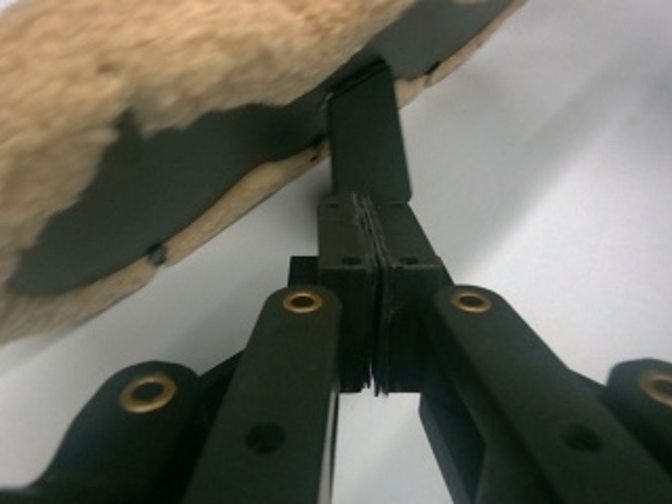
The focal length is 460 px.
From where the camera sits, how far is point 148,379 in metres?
0.064

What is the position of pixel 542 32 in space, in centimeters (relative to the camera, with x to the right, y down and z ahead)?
(14.9, -15.9, 32.9)

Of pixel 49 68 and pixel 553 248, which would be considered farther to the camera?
pixel 553 248

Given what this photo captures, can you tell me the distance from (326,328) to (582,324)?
0.574 feet

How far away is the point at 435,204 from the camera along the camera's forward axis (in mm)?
229

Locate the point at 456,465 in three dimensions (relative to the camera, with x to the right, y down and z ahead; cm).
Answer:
(1.9, 3.4, 7.3)

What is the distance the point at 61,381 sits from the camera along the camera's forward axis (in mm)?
162

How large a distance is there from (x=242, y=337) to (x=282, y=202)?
6.9cm

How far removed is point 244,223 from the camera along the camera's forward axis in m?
0.208

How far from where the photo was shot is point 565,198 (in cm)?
24.4

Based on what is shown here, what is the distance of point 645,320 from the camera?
0.694ft

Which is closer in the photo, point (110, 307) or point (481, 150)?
point (110, 307)

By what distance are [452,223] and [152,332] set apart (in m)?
0.145

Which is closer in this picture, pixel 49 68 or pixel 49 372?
pixel 49 68

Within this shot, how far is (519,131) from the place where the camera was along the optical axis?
26.8 centimetres

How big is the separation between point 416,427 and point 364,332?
0.101 m

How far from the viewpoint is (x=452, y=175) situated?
242 millimetres
